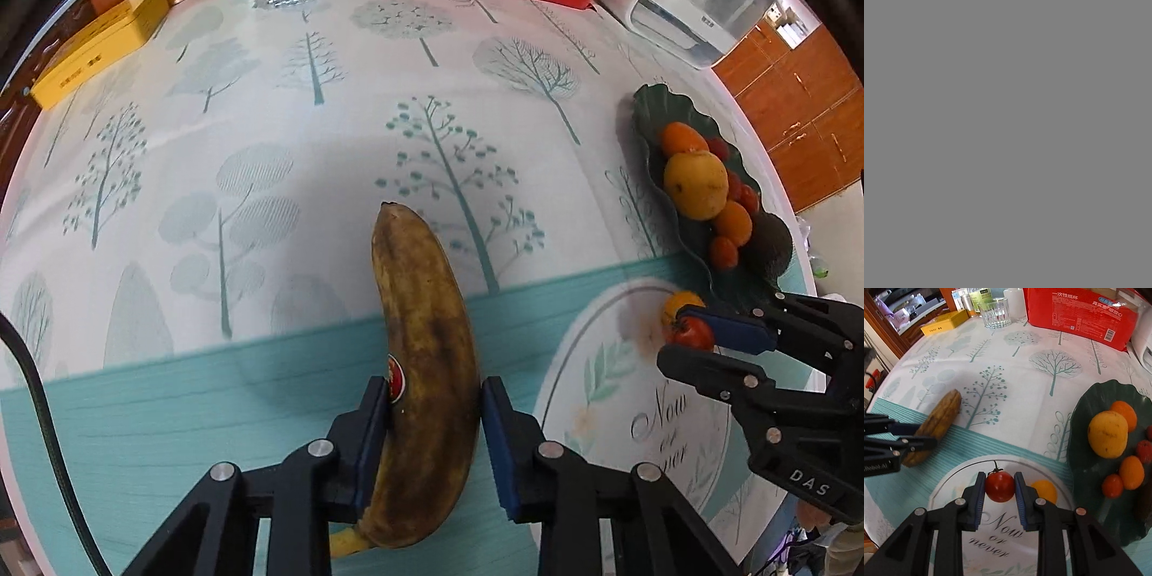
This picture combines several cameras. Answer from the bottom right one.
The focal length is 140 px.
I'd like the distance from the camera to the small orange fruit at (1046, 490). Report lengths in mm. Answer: 120 mm
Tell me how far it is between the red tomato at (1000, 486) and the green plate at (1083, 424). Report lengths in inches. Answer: 4.7 in
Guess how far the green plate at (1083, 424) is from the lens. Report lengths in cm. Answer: 14.5 cm
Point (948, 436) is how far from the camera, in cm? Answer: 18.5 cm
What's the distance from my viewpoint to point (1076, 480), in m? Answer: 0.120 m
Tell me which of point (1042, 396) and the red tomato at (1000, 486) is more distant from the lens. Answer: point (1042, 396)
